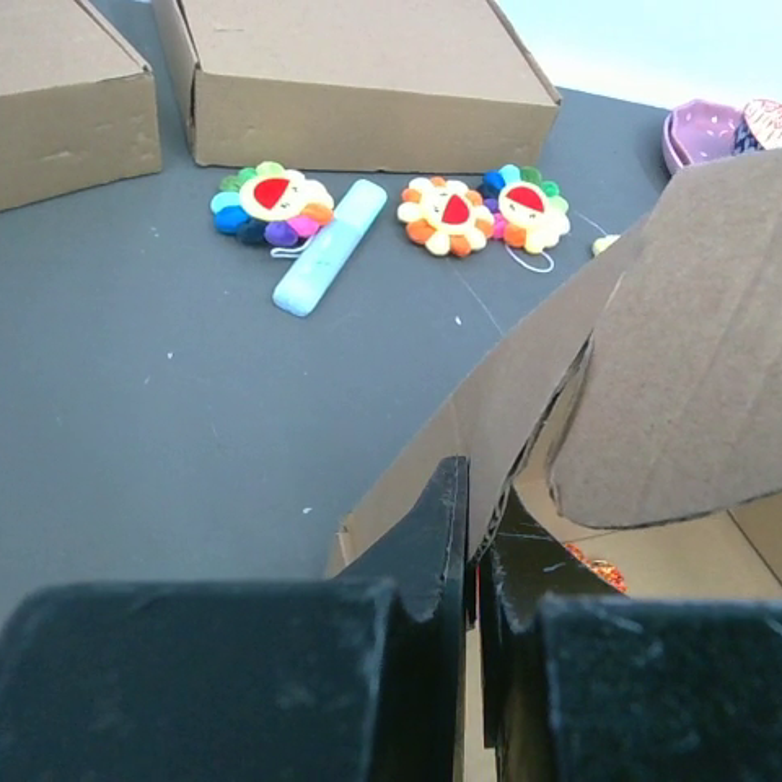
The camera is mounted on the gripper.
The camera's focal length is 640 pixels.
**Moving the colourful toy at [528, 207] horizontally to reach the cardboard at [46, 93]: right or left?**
left

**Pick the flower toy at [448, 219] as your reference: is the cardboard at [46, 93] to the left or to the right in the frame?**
left

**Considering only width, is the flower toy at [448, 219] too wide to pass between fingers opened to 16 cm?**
nope

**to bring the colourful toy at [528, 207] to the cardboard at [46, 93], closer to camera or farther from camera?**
closer

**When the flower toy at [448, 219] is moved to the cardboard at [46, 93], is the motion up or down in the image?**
up

